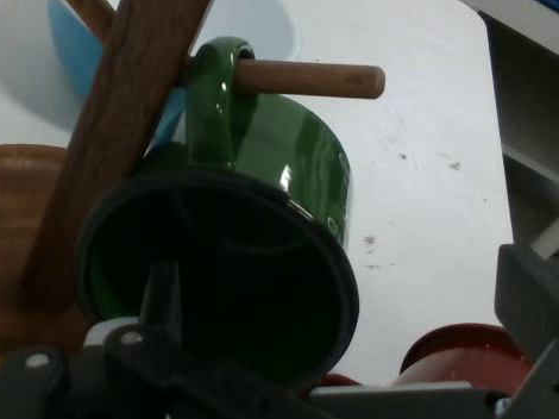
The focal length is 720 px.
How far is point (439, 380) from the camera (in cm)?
27.7
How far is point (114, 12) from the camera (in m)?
0.220
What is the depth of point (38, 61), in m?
0.406
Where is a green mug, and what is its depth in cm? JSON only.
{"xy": [244, 283], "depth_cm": 27.4}
